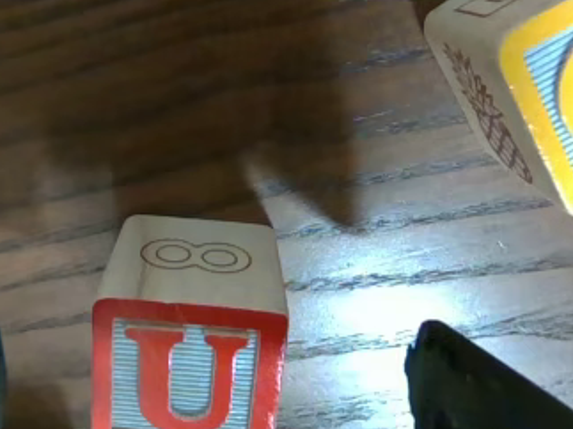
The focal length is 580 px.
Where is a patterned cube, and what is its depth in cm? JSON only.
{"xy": [190, 309], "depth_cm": 8.6}
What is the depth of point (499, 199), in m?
0.111
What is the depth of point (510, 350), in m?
0.121
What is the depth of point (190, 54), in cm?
10.5
